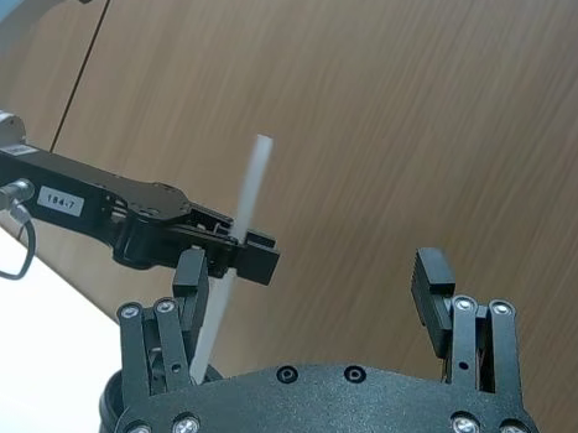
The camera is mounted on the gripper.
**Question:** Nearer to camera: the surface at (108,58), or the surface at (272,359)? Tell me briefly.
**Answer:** The nearer one is the surface at (272,359).

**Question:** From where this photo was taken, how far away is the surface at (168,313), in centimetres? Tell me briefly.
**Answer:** The camera is 15.1 cm from the surface at (168,313).

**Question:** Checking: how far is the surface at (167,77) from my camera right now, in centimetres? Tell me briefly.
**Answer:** Maybe 60.5 cm.

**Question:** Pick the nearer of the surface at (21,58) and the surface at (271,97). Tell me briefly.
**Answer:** The surface at (271,97) sits closer.

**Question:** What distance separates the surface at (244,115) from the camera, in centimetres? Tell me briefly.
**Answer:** Its depth is about 53.1 cm.

